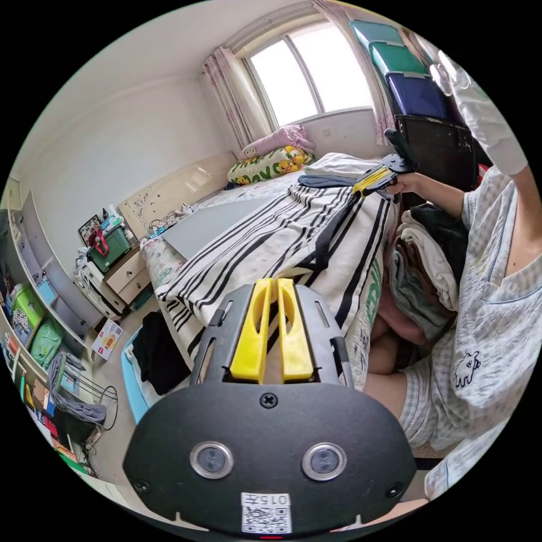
What's the camera depth reading for pixel (303,139)?
a: 248 centimetres b: 169 centimetres c: 364 centimetres
b
What's the camera depth reading for pixel (336,264)?
a: 8 centimetres b: 12 centimetres c: 19 centimetres d: 29 centimetres
d
What's the camera depth reading for pixel (316,270)?
a: 59 centimetres b: 19 centimetres c: 40 centimetres d: 28 centimetres
d
What's the camera depth reading for pixel (278,175)?
a: 181 centimetres b: 129 centimetres
a
What's the camera depth reading for pixel (257,252)?
a: 40 centimetres b: 78 centimetres c: 20 centimetres
a
What's the camera depth reading for pixel (245,135)?
a: 478 centimetres b: 227 centimetres c: 51 centimetres d: 108 centimetres
b
Estimate the camera's range to pixel (136,223).
a: 119 centimetres b: 321 centimetres c: 195 centimetres d: 528 centimetres
c
